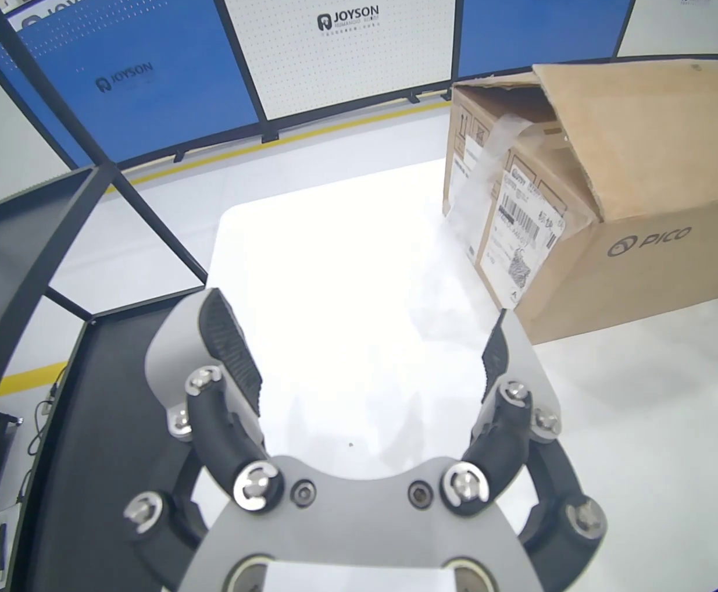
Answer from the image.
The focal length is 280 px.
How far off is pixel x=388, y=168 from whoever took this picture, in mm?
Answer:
1671 millimetres.
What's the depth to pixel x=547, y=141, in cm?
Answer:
19.9 centimetres.
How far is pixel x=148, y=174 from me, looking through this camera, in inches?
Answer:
83.0 inches.
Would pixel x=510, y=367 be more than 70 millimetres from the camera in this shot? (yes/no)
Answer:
Yes.
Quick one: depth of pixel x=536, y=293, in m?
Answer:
0.226 metres.
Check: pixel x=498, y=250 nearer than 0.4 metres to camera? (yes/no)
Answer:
Yes.
